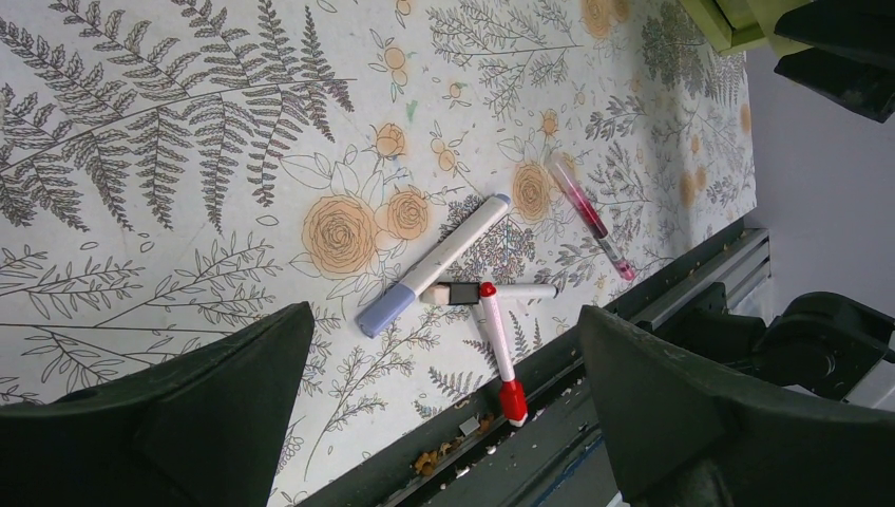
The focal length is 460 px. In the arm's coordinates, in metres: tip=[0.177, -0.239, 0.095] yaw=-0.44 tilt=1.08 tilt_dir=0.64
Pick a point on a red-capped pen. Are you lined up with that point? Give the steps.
Red-capped pen: at (514, 406)
Spot straight below the gripper: (323, 300)
Error right in the picture ≈ 0.133 m
Error up in the picture ≈ -0.076 m
Picture right, in the arm's axes = (cos(yaw), sin(yaw)) = (cos(-0.44), sin(-0.44)) = (0.905, -0.426)
Picture up, in the arm's axes = (-sin(yaw), cos(yaw)) = (0.426, 0.905)
Move = error right × picture right + error up × picture up = 0.133 × (0.905, -0.426) + (-0.076) × (0.426, 0.905) = (0.088, -0.125) m
New position = tip + move = (0.177, -0.239) + (0.088, -0.125) = (0.265, -0.364) m
Length of the move = √(0.088² + (-0.125)²) = 0.153 m
Lined up (within 0.02 m)? 0.153 ≥ 0.02, so no
